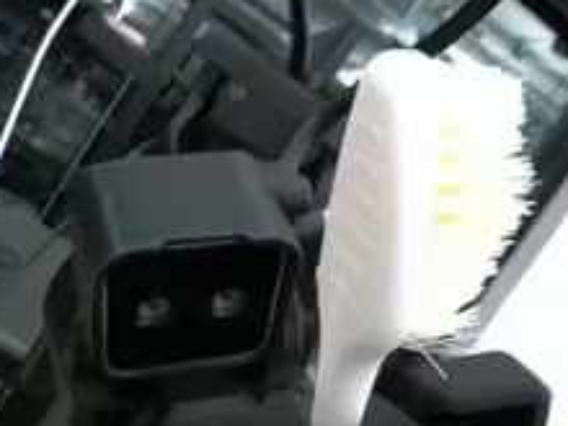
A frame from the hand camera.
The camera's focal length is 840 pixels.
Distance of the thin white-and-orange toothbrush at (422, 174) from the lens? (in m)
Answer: 0.090 metres
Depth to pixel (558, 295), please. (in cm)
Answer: 342.8 centimetres
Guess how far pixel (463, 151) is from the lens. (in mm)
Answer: 93 millimetres
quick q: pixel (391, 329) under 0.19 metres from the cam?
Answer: yes
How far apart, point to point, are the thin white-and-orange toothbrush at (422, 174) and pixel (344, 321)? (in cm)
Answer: 1.8 centimetres
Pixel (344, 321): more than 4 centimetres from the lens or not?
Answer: yes
